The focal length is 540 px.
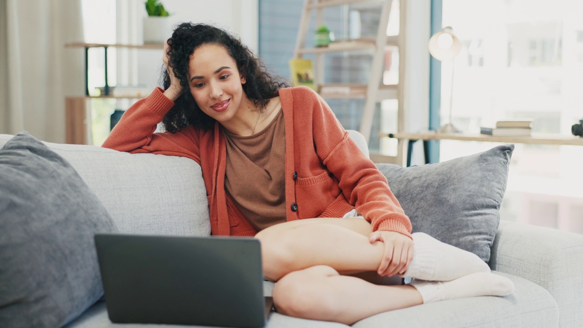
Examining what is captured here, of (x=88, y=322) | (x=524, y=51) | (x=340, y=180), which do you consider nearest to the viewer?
(x=88, y=322)

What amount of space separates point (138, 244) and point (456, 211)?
91cm

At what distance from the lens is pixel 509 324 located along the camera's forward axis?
4.14 feet

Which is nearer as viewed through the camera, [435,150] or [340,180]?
[340,180]

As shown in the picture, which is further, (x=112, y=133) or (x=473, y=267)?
(x=112, y=133)

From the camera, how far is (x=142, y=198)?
1523mm

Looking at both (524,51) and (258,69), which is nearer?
(258,69)

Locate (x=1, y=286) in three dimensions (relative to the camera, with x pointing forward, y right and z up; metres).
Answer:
(1.00, -0.53, -0.23)

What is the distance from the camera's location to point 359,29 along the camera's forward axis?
154 inches

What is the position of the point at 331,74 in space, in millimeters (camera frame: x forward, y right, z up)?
(4230, 315, 696)

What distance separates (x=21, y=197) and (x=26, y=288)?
18 cm

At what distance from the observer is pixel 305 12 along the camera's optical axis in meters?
4.05

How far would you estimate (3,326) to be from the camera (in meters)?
1.00

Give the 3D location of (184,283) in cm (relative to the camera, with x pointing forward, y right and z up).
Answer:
(101, -20, -22)

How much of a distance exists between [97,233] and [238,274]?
0.32 meters

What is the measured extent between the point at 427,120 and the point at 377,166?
1.95m

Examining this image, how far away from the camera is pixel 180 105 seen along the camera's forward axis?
177 centimetres

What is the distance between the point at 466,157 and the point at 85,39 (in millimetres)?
3559

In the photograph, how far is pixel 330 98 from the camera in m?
3.79

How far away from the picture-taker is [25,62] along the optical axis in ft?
13.1

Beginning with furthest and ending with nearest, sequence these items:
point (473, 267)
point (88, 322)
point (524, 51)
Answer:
point (524, 51) > point (473, 267) > point (88, 322)

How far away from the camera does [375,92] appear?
11.5 ft

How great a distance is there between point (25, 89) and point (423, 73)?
9.41ft
